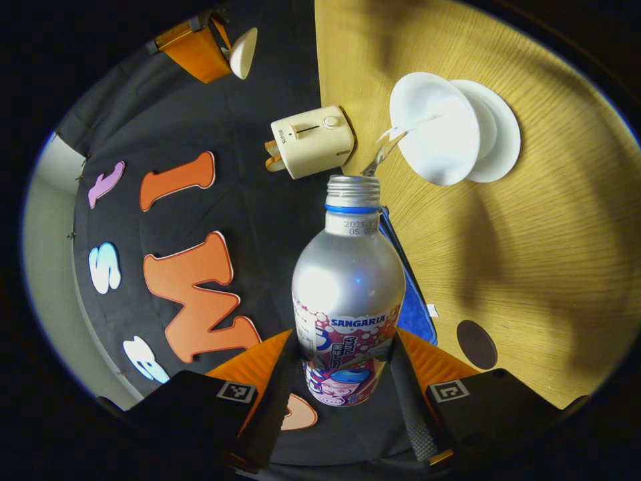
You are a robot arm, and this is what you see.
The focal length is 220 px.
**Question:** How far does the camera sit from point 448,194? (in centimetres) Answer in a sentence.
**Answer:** The distance between the camera and point 448,194 comes out to 21.7 centimetres.

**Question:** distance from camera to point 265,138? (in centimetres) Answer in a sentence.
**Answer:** Measured from the camera, point 265,138 is 63.4 centimetres away.

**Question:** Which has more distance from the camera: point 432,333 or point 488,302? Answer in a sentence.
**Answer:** Depth comparison of point 488,302 and point 432,333: the farther is point 432,333.

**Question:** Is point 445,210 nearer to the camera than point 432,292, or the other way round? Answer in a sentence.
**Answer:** Of point 432,292 and point 445,210, the camera is closer to point 445,210.

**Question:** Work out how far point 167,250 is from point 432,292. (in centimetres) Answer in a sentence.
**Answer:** In the real scene, point 167,250 and point 432,292 are separated by 69.2 centimetres, point to point.

